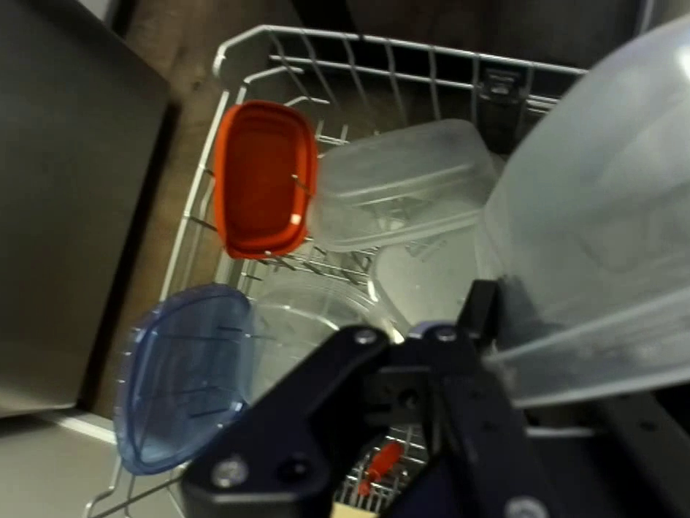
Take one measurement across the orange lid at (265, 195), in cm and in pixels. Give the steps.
True span ≈ 16.3 cm
Opposite edges: (265, 101), (265, 256)
Apparent span = 256 − 101 = 155 px
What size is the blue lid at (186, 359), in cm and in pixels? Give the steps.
True span ≈ 18.1 cm
Opposite edges: (173, 466), (196, 287)
Apparent span = √((196 − 173)² + (466 − 287)²) = 180 px
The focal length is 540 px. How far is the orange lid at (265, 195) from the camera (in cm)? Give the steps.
Depth = focal length × true span ÷ apparent span = 540 × 16.3 ÷ 155 = 56.8 cm
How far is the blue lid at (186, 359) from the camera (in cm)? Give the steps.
Depth = focal length × true span ÷ apparent span = 540 × 18.1 ÷ 180 = 54.3 cm
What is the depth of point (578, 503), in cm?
8.1
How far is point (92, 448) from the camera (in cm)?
104.2
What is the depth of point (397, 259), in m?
0.523
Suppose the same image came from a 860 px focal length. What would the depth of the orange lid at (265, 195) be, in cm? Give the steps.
Depth = focal length × true span ÷ apparent span = 860 × 16.3 ÷ 155 = 90.4 cm
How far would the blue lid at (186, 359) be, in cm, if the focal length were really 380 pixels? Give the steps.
Depth = focal length × true span ÷ apparent span = 380 × 18.1 ÷ 180 = 38.2 cm
